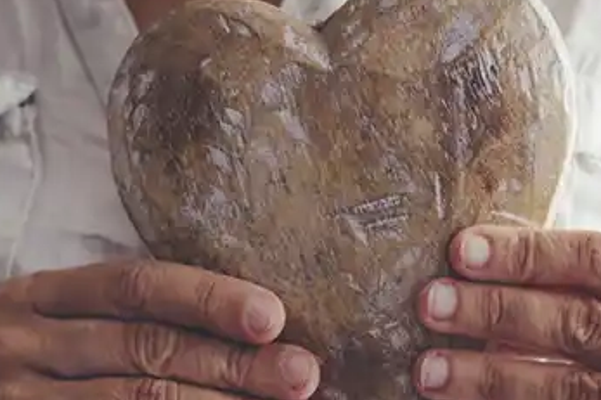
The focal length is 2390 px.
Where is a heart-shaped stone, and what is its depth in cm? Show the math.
Position in the image: (347, 158)
Opposite edges: (139, 227), (572, 82)
Apparent size = √((572 - 139)² + (227 - 82)²) = 457 px
Actual size ≈ 12.9 cm
Depth = focal length × actual size / apparent size = 2390 × 12.9 / 457 = 67.5 cm
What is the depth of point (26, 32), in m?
0.783
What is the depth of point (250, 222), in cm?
67.4
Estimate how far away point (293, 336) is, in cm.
66.9
